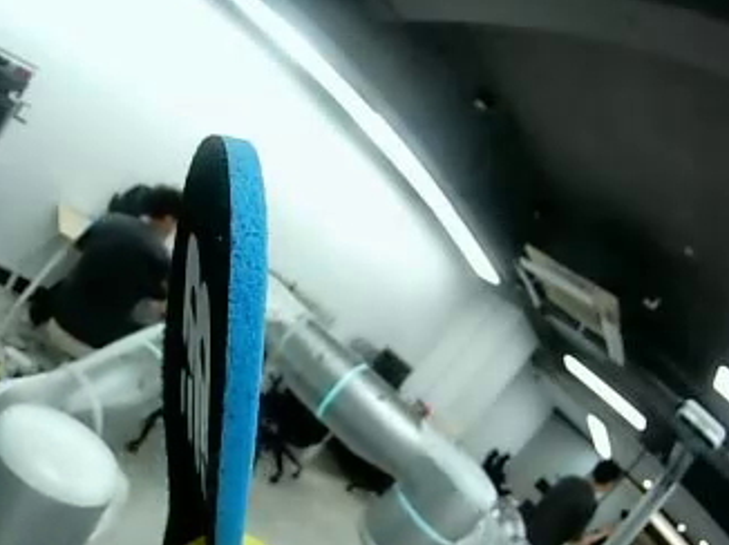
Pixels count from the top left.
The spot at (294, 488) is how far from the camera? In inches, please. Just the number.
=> 129.0
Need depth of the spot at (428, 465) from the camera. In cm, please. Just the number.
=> 55.9
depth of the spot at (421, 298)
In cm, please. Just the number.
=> 485.1
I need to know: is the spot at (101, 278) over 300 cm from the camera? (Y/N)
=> N
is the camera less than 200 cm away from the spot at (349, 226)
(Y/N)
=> N
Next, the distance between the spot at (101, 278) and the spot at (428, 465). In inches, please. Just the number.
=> 72.1
